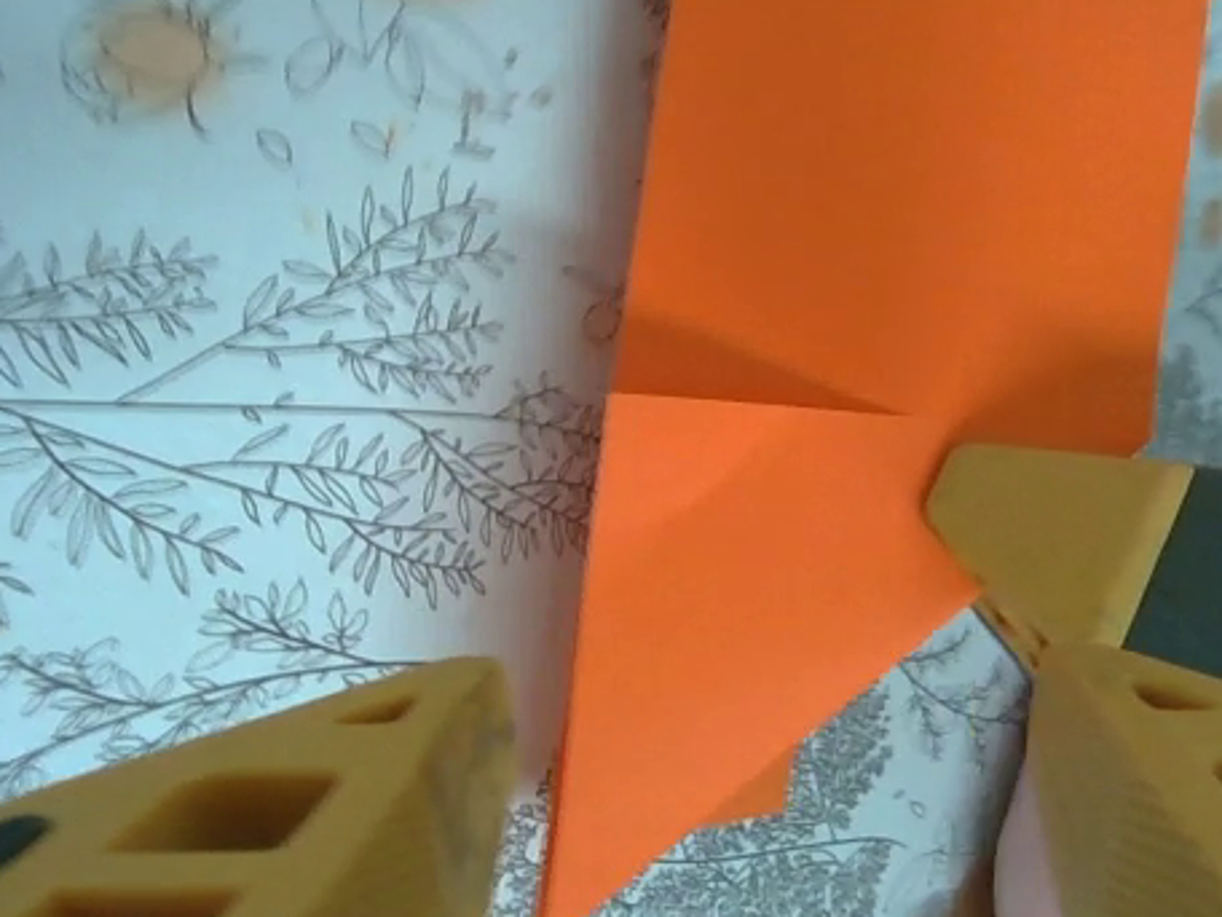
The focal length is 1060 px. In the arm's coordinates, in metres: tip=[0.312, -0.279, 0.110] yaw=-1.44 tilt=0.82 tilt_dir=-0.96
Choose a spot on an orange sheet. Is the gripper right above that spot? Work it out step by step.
Orange sheet: pixel (925, 108)
Where the gripper would land: (314, 484)
Gap right in the picture ≈ 0.088 m
Gap up in the picture ≈ 0.060 m
Picture right, in the arm's axes = (cos(yaw), sin(yaw)) = (cos(-1.44), sin(-1.44)) = (0.130, -0.991)
Picture up, in the arm's axes = (-sin(yaw), cos(yaw)) = (0.991, 0.130)
Move = gap right * picture right + gap up * picture up = 0.088 * (0.130, -0.991) + 0.060 * (0.991, 0.130) = (0.071, -0.079) m
New position = tip + move = (0.312, -0.279) + (0.071, -0.079) = (0.383, -0.358) m
Distance to move = sqrt(0.071^2 + (-0.079)^2) = 0.106 m
Lined up (within 0.02 m)? 0.106 >= 0.02, so no
